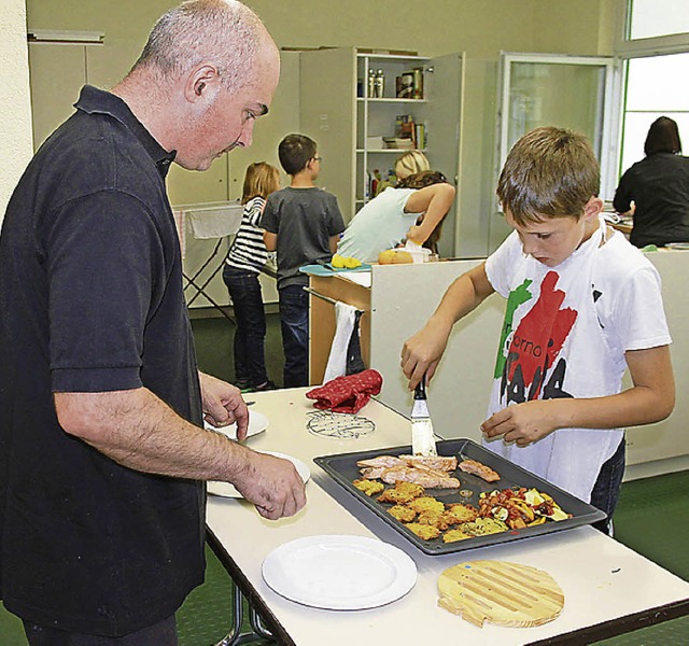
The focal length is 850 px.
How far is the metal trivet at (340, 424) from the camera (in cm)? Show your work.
Opposite edges: (306, 422), (375, 430)
Actual size ≈ 15.7 cm
Size in the image = √((375 − 306)² + (430 − 422)²) = 69 px
Distance = focal length × actual size ÷ size in the image = 850 × 15.7 ÷ 69 = 193.4 cm
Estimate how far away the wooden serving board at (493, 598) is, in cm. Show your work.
Opposite edges: (438, 593), (564, 596)
Actual size ≈ 17.6 cm
Size in the image = √((564 − 438)² + (596 − 593)²) = 126 px
Distance = focal length × actual size ÷ size in the image = 850 × 17.6 ÷ 126 = 118.7 cm
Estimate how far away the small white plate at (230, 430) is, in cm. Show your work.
Opposite edges: (205, 428), (263, 414)
Actual size ≈ 13.0 cm
Size in the image = √((263 − 205)² + (428 − 414)²) = 60 px
Distance = focal length × actual size ÷ size in the image = 850 × 13.0 ÷ 60 = 184.2 cm
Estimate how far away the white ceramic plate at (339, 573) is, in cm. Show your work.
Opposite edges: (261, 573), (417, 573)
Actual size ≈ 22.7 cm
Size in the image = 417 − 261 = 156 px
Distance = focal length × actual size ÷ size in the image = 850 × 22.7 ÷ 156 = 123.7 cm
